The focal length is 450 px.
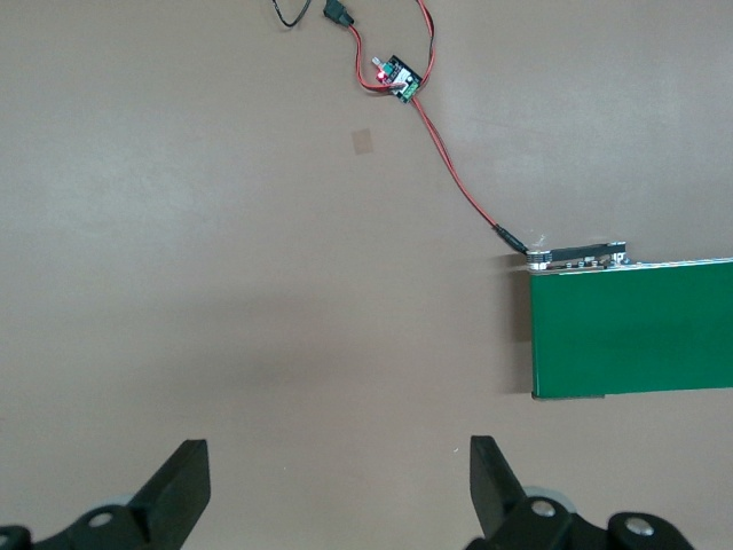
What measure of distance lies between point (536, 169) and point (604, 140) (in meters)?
0.087

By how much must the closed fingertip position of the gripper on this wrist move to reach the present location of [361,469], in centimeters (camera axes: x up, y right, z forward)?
(-20.9, -0.2, 47.0)

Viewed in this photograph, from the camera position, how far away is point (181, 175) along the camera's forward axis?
58.8cm

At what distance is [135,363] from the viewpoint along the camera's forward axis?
24.99 inches

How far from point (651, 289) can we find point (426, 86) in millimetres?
356

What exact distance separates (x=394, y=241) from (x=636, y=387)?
33.6 centimetres

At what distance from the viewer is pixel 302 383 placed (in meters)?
0.620

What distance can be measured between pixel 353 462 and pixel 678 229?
52.9cm

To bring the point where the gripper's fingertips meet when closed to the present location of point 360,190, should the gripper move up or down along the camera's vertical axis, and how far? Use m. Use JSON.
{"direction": "up", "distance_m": 0.177}

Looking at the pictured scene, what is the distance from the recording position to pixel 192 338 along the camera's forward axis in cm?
62.2

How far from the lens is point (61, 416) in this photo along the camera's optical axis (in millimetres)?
657

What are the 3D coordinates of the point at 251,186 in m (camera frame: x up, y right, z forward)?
(0.123, -0.156, 0.584)

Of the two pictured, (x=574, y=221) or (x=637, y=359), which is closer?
(x=637, y=359)

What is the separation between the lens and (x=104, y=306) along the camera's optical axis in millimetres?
625

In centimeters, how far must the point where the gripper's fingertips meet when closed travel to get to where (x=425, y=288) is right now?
43.5

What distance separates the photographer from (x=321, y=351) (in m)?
0.611

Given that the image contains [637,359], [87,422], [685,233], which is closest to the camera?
[637,359]

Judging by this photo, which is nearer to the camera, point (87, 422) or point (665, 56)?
point (665, 56)

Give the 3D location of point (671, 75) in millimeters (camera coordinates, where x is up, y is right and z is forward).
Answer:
(244, 359, 524)

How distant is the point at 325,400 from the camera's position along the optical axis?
62.2cm

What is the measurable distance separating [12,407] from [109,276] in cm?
26.4

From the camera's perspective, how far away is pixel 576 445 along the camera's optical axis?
1.983 feet

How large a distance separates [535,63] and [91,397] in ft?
2.490

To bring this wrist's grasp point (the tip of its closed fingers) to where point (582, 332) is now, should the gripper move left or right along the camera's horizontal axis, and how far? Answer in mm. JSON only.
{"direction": "right", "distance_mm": 257}

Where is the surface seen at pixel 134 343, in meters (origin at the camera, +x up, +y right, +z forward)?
(-0.090, -0.336, 0.630)

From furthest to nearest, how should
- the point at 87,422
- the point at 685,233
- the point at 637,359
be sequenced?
the point at 87,422
the point at 685,233
the point at 637,359
